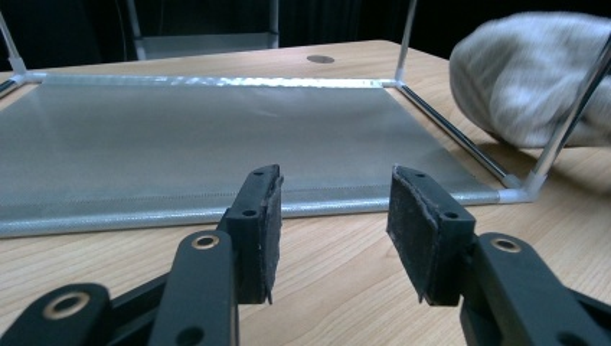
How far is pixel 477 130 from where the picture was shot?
36.4 centimetres

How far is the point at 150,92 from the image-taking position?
37.3 cm

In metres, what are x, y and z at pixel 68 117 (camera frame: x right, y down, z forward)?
(-0.237, -0.056, 0.309)

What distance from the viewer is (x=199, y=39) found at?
5.543 ft

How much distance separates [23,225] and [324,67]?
44.4cm

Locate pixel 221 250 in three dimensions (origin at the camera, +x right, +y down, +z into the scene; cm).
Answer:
(-1.8, 1.7, 6.8)

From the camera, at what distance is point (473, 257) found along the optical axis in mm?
69

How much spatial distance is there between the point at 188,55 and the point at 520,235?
70.93 inches

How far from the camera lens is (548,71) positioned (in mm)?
235

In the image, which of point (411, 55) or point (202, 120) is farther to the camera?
point (411, 55)

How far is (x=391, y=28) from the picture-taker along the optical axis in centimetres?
145.0

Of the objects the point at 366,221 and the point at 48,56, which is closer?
the point at 366,221

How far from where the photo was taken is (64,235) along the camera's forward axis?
7.51 inches

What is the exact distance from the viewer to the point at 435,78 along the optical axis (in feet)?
1.690

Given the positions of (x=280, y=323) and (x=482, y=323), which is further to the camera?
(x=280, y=323)

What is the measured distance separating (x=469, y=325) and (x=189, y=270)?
59 mm

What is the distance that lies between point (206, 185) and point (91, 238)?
8.1cm

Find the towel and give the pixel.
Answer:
(526,74)
